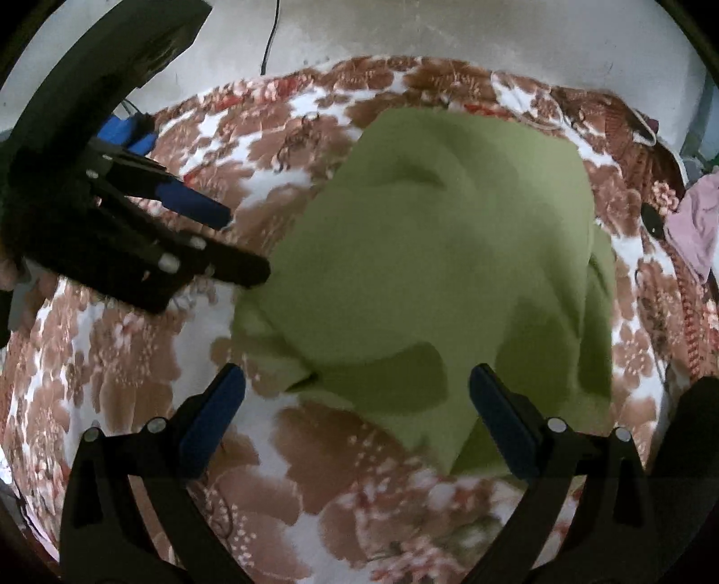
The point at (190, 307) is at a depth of 27.7 cm.
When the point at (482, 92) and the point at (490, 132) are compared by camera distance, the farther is the point at (482, 92).
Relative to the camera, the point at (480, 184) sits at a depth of 22.4 cm.
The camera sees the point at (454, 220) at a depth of 21.0 cm.
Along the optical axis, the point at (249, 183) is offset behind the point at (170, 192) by 25.9 cm.
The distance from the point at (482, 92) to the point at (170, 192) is 63.4 cm.
